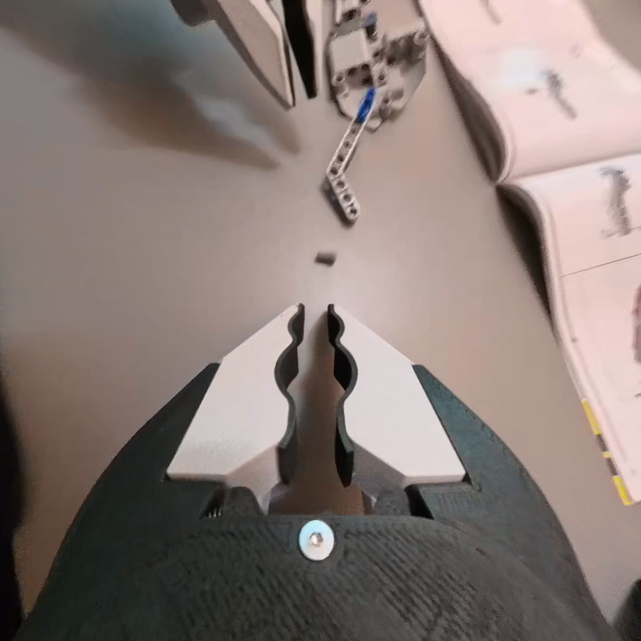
[request] I'd like the distance from the camera to the beam at 335,172. Give it in centimeters. No need to be exact.
[reply] 17 cm
[request] I'd like the distance from the camera to the pin at 325,258. Give it in centimeters. No need to be exact.
[reply] 17 cm
[request] I'd like the distance from the camera to point 234,166. Give it in centimeters. No need to be exact.
[reply] 17 cm
[request] I'd like the distance from the camera to point 103,31. Give it in centimeters. No need to be exact.
[reply] 18 cm
[request] I'd like the distance from the camera to point 89,80. Give it in centimeters. No need to be exact.
[reply] 17 cm
[request] I'd like the distance from the camera to point 70,165. Give it in centimeters. No need to be exact.
[reply] 16 cm
